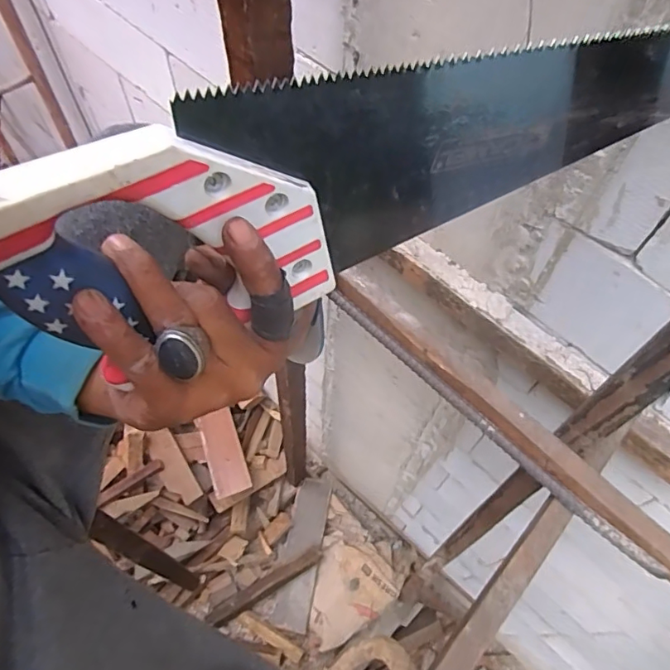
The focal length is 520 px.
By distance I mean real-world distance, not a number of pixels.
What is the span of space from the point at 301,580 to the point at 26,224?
7.695ft

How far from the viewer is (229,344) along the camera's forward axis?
25.5 cm

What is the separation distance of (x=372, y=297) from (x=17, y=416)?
0.472 m

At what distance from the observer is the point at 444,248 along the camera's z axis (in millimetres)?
909

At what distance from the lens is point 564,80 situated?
287mm

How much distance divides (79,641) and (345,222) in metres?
0.405

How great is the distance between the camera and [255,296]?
24.2 centimetres

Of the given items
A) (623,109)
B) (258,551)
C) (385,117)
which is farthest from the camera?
(258,551)

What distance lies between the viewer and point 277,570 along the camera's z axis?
2.210m

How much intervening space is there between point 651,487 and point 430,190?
0.866 meters

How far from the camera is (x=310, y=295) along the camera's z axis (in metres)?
0.290

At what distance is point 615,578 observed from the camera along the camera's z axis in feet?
3.930

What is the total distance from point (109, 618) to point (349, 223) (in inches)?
16.12

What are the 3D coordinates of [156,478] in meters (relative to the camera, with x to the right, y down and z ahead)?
(-0.697, 0.570, 2.103)

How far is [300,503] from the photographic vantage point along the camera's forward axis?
2.339 meters

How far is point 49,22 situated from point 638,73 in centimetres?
167.3

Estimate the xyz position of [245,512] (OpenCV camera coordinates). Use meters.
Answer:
(-0.373, 0.759, 2.240)

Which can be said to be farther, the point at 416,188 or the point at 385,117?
the point at 416,188

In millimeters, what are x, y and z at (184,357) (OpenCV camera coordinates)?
(-65, 10, 234)

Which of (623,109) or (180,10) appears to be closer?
(623,109)

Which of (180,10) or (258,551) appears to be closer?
(180,10)

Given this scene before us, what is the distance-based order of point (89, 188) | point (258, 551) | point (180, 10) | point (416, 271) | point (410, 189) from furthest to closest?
point (258, 551) → point (180, 10) → point (416, 271) → point (410, 189) → point (89, 188)

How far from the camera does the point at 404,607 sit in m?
2.087
